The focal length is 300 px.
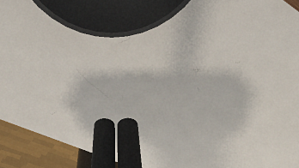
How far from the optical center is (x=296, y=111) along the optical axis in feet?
0.844

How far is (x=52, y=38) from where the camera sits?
7.69 inches

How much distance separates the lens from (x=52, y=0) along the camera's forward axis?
15.9cm

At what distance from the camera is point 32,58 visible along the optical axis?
7.97 inches

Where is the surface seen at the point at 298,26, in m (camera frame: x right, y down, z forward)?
(0.097, -0.038, 0.210)

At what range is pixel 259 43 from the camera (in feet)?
0.707

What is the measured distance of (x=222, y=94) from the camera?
9.42 inches

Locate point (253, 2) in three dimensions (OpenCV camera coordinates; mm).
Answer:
(64, -51, 196)

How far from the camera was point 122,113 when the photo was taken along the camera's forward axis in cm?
24.1

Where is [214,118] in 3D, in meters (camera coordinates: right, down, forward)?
(0.052, 0.028, 0.253)

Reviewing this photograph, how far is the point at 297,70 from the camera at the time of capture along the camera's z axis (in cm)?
23.3

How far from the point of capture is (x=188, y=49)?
0.212m
